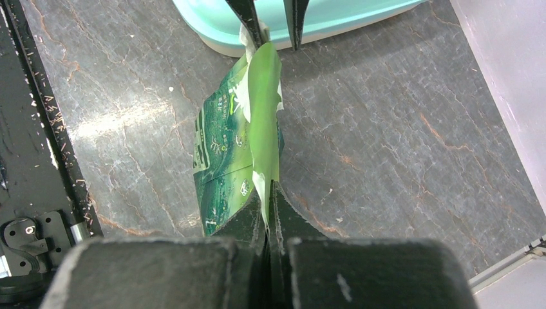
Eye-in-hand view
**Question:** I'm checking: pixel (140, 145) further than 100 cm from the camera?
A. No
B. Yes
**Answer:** A.

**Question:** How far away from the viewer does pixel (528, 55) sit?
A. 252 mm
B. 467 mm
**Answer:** B.

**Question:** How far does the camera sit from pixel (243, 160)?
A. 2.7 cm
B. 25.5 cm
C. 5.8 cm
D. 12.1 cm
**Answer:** B.

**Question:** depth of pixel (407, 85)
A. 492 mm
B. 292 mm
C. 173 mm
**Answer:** A.

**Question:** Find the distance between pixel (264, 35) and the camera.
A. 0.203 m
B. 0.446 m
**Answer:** A.

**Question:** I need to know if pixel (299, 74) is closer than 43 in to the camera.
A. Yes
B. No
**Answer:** A.

